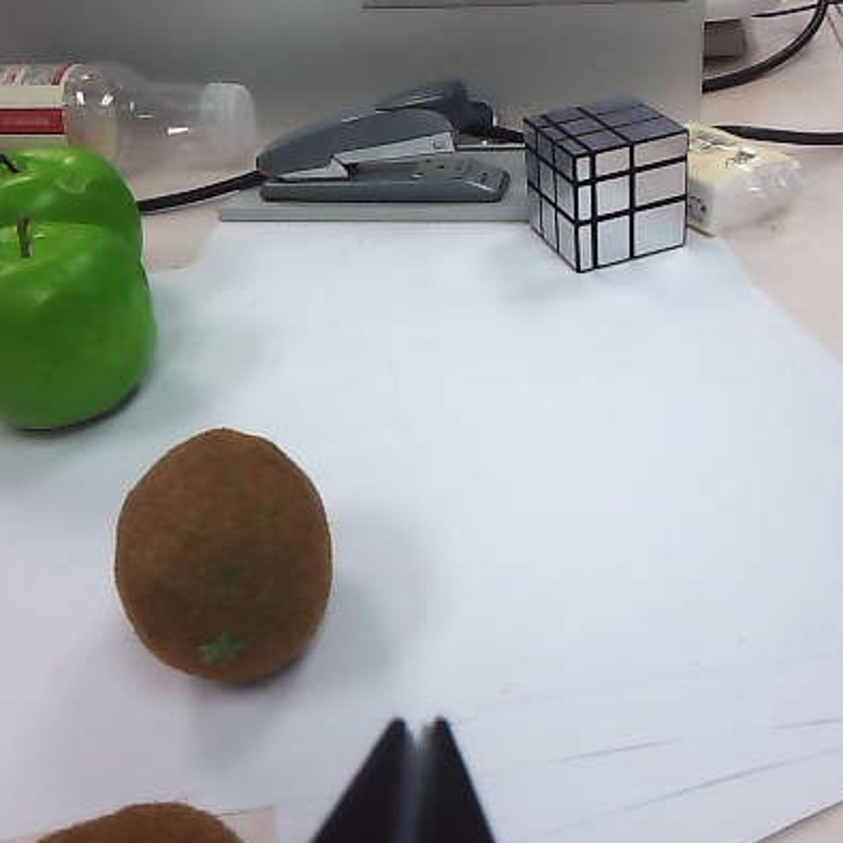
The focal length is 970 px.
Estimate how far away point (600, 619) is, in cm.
27.8
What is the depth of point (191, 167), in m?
0.595
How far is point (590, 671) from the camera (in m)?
0.264
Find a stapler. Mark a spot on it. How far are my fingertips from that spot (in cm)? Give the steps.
Where the fingertips would meet: pixel (416, 733), depth ≈ 9.6 cm
Stapler: pixel (402, 150), depth ≈ 51.5 cm
Forward = object depth − fingertip depth = 51.5 − 9.6 = 41.9 cm
Right of the fingertips ≈ -4.7 cm
Down from the fingertips ≈ -14.6 cm
Straight-line distance = √(forward² + right² + down²) = √(41.9² + (-4.7)² + (-14.6)²) = 44.6 cm
